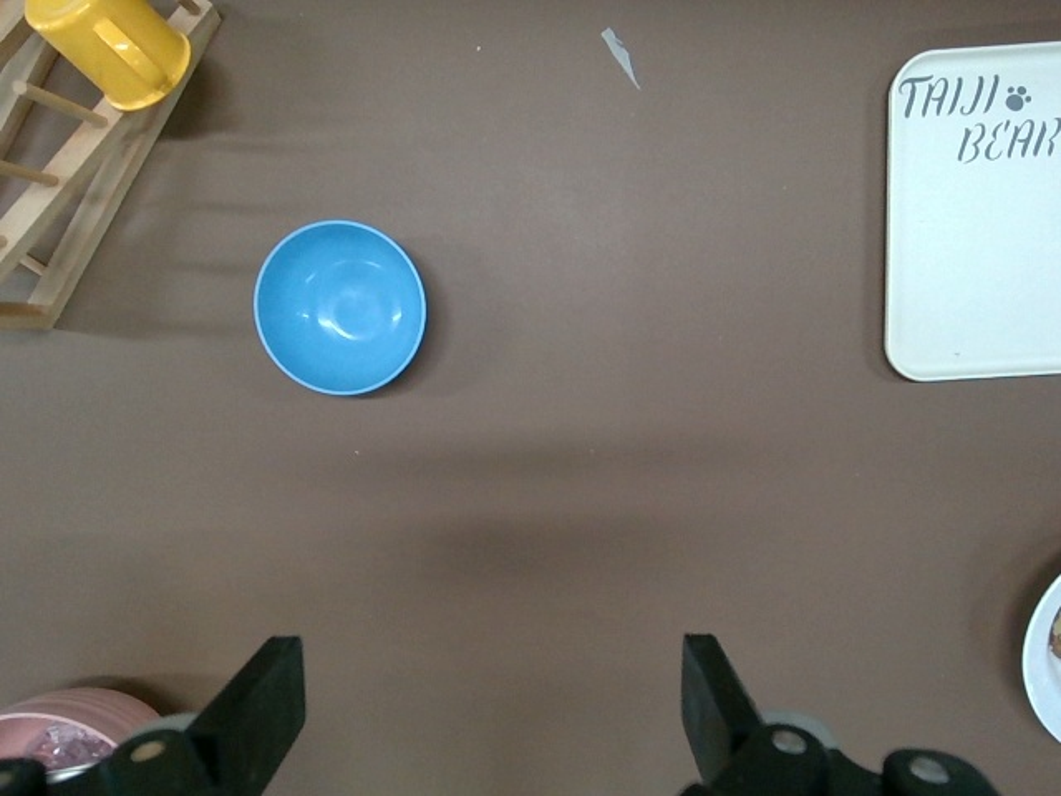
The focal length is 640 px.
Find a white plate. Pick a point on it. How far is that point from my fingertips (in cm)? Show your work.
Where the fingertips would meet: at (496, 648), depth ≈ 16.4 cm
White plate: at (973, 115), depth ≈ 52.0 cm
Forward = object depth - fingertip depth = 52.0 - 16.4 = 35.6 cm
Right of the fingertips ≈ 36.8 cm
Down from the fingertips ≈ -29.9 cm
Total distance = √(forward² + right² + down²) = √(35.6² + 36.8² + (-29.9)²) = 59.3 cm
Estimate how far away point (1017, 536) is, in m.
0.57
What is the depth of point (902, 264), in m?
0.54
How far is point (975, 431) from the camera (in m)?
0.56
